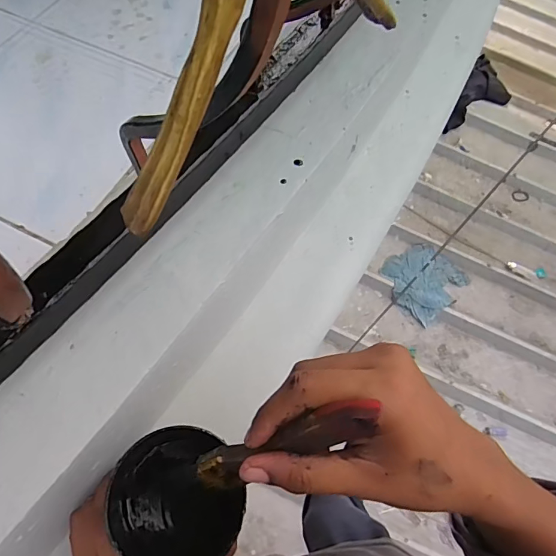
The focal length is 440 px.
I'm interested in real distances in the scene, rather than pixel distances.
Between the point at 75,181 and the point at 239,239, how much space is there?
0.281 m

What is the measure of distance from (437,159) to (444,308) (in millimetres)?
687

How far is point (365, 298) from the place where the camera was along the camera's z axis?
61.80 inches

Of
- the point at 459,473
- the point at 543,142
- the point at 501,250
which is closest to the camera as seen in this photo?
the point at 459,473

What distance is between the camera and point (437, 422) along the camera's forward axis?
0.744ft

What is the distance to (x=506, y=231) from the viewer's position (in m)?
1.732

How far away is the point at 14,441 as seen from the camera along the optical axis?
30.1 centimetres

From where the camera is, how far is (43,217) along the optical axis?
516 mm

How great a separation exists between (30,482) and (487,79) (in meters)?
2.338

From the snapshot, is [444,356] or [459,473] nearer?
[459,473]

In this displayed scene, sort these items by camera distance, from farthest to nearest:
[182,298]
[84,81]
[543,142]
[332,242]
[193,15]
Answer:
[543,142], [193,15], [84,81], [332,242], [182,298]

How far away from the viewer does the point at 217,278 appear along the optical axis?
1.189ft

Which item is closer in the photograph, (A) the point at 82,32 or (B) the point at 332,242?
(B) the point at 332,242

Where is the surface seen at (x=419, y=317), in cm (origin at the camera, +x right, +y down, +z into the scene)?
(50.3, 14.2, 156.2)

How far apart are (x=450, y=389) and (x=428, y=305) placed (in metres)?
0.299

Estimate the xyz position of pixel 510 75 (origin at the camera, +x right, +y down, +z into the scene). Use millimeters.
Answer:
(1066, -929, 2019)

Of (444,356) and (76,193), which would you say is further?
(444,356)

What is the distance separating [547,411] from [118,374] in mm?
1662

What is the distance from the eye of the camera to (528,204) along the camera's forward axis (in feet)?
6.190

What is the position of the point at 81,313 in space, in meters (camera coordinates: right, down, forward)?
(-0.154, 0.028, 0.344)

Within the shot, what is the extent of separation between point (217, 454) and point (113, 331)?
14.4 centimetres

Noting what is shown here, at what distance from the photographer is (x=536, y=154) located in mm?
1965

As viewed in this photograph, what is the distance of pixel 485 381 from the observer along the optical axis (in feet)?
5.009
